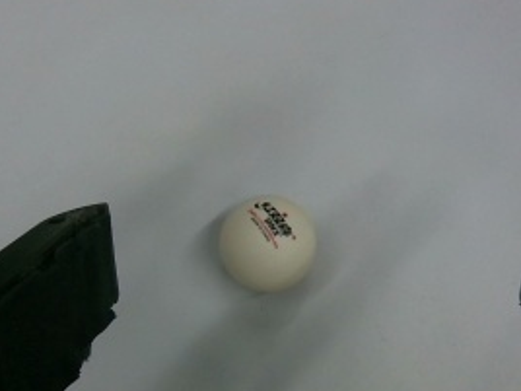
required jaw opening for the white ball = 3.9 centimetres.
